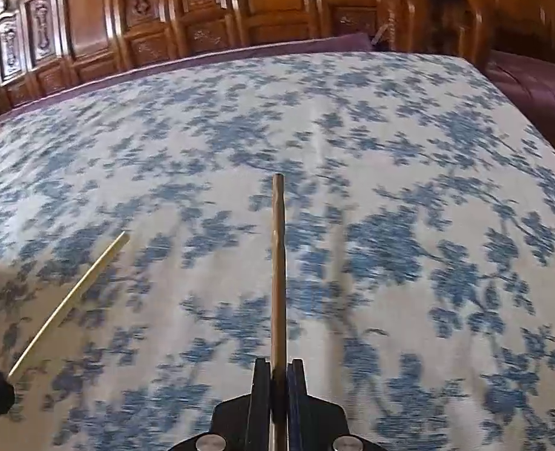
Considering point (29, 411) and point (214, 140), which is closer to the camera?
point (29, 411)

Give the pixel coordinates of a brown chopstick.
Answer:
[279,266]

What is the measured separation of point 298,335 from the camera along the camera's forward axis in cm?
18.2

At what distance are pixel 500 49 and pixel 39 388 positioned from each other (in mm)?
1389

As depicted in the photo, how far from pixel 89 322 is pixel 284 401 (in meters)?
0.159

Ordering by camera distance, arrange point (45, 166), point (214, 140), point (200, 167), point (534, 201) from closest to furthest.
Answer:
point (534, 201)
point (200, 167)
point (214, 140)
point (45, 166)

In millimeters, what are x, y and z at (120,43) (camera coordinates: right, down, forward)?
(-575, -697, 1188)

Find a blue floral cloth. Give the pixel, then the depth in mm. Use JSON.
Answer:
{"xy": [402, 266], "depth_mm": 209}

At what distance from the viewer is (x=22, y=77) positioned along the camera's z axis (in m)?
1.284

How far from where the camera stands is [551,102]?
1.946 ft

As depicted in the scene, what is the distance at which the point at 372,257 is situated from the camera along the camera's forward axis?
0.710ft

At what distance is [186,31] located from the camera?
3.763ft

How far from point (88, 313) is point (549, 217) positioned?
332 mm

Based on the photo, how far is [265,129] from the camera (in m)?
0.364

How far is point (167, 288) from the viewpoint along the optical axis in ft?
0.718

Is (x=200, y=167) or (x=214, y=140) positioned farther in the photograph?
(x=214, y=140)

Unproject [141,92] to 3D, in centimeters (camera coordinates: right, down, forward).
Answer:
(-21.4, -22.0, 54.7)

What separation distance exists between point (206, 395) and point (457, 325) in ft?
0.435

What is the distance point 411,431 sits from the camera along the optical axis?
13.5 centimetres
